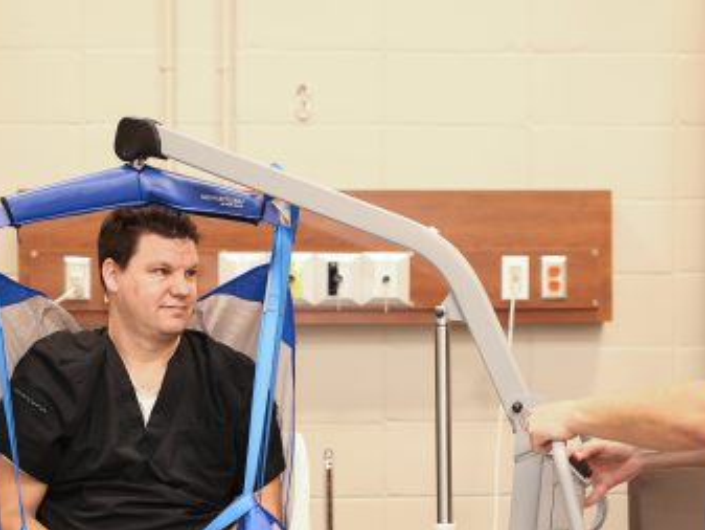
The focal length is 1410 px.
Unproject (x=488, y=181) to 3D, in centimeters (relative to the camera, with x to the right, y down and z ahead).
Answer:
(34, -21, 355)

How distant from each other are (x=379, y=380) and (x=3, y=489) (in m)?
1.28

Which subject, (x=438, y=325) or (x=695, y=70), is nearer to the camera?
(x=438, y=325)

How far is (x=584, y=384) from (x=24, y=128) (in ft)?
5.03

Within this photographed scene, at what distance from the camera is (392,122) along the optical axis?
11.6 ft

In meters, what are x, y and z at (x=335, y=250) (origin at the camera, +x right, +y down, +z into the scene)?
(-0.04, -0.03, 3.42)

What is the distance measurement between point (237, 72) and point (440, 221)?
0.62 metres

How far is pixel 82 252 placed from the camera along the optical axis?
3.39 meters

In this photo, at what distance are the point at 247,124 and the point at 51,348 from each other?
111cm

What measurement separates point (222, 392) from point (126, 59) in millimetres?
1230

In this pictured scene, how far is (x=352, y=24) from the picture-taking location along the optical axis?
3536 millimetres

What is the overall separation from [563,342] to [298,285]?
69 centimetres

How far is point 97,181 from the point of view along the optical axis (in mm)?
2071

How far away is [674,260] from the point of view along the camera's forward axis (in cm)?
358

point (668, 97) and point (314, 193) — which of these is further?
point (668, 97)

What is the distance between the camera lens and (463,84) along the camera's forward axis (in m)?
3.55

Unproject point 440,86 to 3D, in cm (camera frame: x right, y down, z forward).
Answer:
(22, -44, 355)

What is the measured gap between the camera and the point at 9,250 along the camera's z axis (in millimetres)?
3443

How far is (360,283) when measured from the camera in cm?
342

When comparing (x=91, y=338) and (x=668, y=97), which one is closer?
(x=91, y=338)

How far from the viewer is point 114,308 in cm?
260

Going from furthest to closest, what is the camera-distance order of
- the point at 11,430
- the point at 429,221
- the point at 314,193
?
the point at 429,221
the point at 11,430
the point at 314,193

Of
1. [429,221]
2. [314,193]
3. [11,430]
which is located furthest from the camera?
[429,221]
